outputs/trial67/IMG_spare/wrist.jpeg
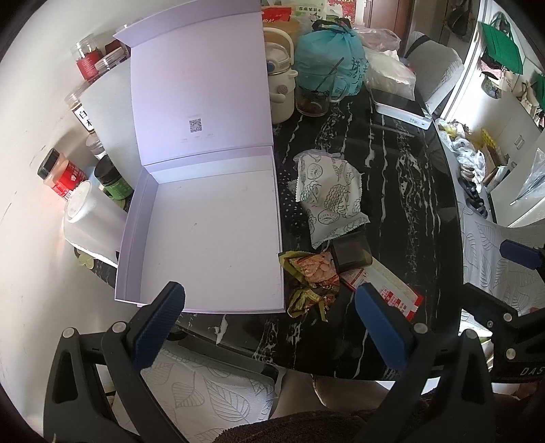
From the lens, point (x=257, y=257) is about 315 mm away.
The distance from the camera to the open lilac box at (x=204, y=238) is 331 mm.
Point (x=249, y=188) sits 363 mm from the camera.
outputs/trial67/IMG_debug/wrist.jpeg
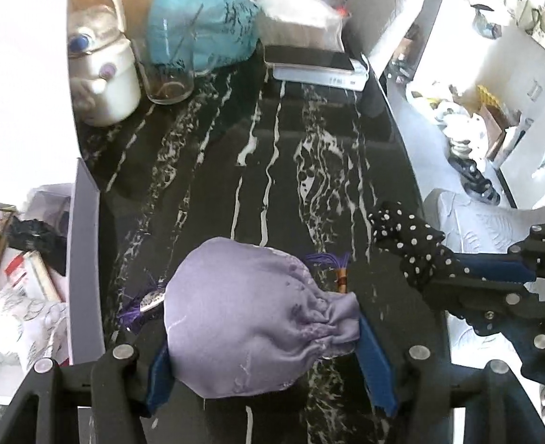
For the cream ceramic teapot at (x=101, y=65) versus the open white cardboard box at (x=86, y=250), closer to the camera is the open white cardboard box.
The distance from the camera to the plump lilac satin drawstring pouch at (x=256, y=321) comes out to 85 mm.
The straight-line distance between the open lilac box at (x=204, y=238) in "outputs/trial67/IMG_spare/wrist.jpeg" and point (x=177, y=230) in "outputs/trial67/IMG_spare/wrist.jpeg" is 55 mm.
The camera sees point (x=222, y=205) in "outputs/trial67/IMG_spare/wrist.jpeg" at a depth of 354 mm.
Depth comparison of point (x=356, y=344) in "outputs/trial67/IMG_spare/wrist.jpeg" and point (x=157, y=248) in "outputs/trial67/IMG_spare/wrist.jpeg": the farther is point (x=157, y=248) in "outputs/trial67/IMG_spare/wrist.jpeg".
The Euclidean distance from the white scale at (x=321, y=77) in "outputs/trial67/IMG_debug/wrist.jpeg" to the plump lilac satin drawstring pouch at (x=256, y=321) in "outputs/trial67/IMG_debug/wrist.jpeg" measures 503 mm.
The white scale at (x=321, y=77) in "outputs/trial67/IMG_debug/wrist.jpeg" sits 483 mm from the camera.
